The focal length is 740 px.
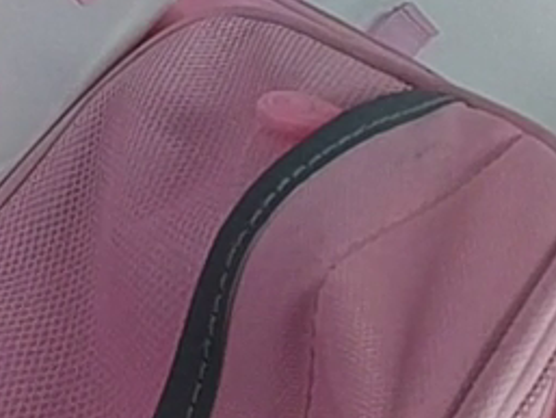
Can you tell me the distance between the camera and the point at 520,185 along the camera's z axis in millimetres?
123

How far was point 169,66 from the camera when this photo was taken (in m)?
0.228

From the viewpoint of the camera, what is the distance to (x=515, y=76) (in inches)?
17.39

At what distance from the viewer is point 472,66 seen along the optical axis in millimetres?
426

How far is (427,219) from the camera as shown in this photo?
0.129m

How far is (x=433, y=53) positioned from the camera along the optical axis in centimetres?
41.6

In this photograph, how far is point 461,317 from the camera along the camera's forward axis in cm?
10.6

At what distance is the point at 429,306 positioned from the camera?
113 mm
